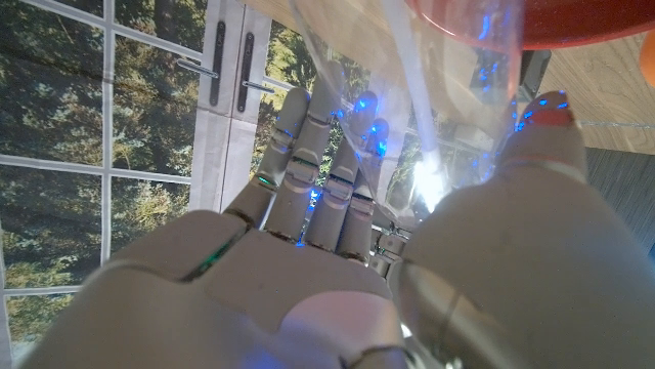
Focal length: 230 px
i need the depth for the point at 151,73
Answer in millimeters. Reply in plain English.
In this image, the depth of the point at 151,73 is roughly 365 millimetres.
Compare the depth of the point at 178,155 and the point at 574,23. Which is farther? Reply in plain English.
Of the point at 178,155 and the point at 574,23, the more remote from the camera is the point at 178,155.
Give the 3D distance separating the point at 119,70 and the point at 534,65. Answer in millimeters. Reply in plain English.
Straight-line distance, the point at 119,70 to the point at 534,65: 567 millimetres.
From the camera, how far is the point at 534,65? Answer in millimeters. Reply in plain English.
Judging by eye, the point at 534,65 is 269 millimetres from the camera.
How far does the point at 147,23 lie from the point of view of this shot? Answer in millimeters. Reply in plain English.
The depth of the point at 147,23 is 347 millimetres.
